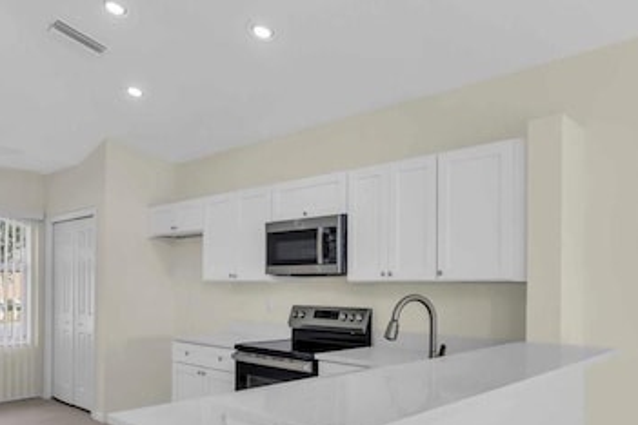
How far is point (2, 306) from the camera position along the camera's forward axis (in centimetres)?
606

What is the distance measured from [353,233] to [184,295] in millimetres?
2555

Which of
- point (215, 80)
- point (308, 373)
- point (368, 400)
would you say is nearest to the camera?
point (368, 400)

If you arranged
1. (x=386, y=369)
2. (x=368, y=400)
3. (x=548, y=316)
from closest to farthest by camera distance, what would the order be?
(x=368, y=400)
(x=386, y=369)
(x=548, y=316)

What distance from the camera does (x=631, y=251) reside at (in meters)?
2.83

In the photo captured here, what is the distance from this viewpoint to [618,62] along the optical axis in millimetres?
3006

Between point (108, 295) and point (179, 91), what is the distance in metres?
2.14

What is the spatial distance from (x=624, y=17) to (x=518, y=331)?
5.72 ft

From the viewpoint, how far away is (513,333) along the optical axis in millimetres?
3223

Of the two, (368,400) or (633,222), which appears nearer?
(368,400)

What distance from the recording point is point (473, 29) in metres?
3.11

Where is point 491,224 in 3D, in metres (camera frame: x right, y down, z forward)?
(0.97, 0.08, 3.08)

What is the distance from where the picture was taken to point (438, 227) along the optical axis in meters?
3.26

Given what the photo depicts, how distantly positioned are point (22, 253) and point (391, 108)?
4.73 meters

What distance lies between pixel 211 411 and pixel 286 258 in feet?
7.72

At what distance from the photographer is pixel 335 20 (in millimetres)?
3226

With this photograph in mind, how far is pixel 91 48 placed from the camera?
3854 millimetres

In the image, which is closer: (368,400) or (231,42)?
(368,400)

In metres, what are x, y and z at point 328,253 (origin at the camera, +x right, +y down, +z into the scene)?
(0.06, 0.29, 3.74)

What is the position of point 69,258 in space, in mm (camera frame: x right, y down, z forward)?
(-2764, 534, 6015)

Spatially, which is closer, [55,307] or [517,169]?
[517,169]

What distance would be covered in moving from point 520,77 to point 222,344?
281 centimetres

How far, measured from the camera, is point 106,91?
14.7ft
